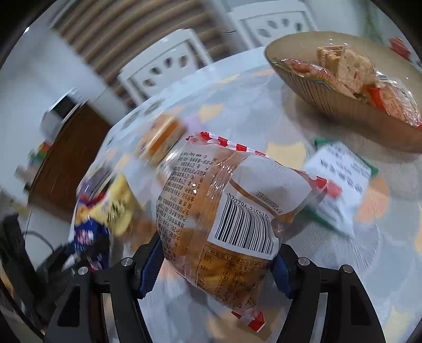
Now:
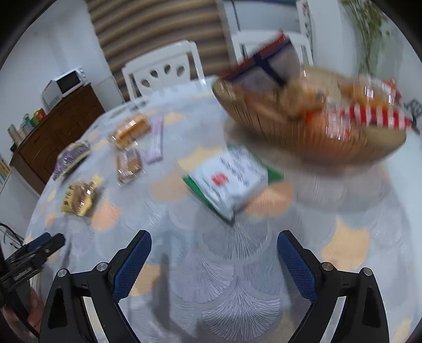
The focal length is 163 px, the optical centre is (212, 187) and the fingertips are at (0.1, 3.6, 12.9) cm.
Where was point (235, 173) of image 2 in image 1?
[343, 177]
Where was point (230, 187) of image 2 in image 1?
[346, 197]
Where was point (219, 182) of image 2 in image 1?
[334, 195]
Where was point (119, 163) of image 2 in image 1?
[162, 180]
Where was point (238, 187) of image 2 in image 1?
[352, 195]
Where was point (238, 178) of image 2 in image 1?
[348, 183]
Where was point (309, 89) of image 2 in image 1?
[368, 62]
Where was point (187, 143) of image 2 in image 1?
[252, 140]
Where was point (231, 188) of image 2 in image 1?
[347, 198]
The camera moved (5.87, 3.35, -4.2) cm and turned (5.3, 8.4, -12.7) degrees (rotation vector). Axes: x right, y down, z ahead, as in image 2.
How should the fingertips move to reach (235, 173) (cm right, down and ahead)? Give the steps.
Match in image 1: (343, 177)
Lens distortion: too large to triangulate
Estimated depth ≈ 14.3 cm
Right of the camera = (x - centre x) · depth / focal length = (235 - 212) · 14.3 / 163 = 2.0 cm
Down from the camera = (y - centre y) · depth / focal length = (173 - 187) · 14.3 / 163 = -1.2 cm
Offset = (right, down, depth) - fingertips = (2.0, -1.2, 14.3) - (0.1, 3.6, 12.9) = (1.9, -4.8, 1.4) cm
Between the fingers? no
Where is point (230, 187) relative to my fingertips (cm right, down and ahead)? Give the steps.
Match in image 1: (346, 197)
Lens distortion: too large to triangulate
Estimated depth ≈ 13.5 cm
Right of the camera = (x - centre x) · depth / focal length = (230 - 212) · 13.5 / 163 = 1.5 cm
Down from the camera = (y - centre y) · depth / focal length = (187 - 187) · 13.5 / 163 = 0.0 cm
Offset = (right, down, depth) - fingertips = (1.5, 0.0, 13.5) - (0.1, 3.6, 12.9) = (1.4, -3.6, 0.6) cm
Between the fingers? no
